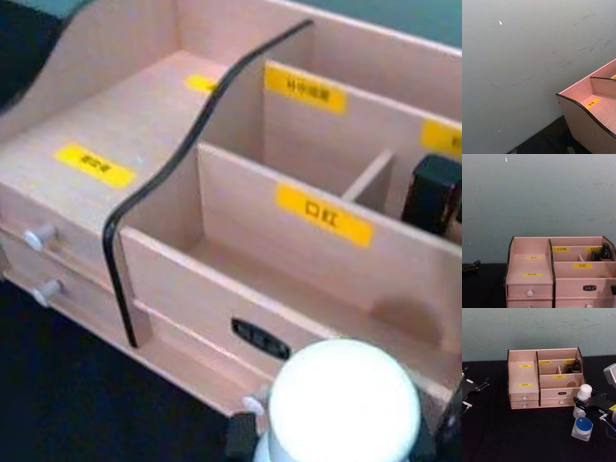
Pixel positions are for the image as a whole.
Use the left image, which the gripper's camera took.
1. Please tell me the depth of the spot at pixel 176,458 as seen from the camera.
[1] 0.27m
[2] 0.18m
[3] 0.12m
1
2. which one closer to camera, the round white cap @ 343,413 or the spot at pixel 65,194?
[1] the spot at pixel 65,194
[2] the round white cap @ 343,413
2
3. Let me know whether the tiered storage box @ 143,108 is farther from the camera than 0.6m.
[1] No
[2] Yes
1
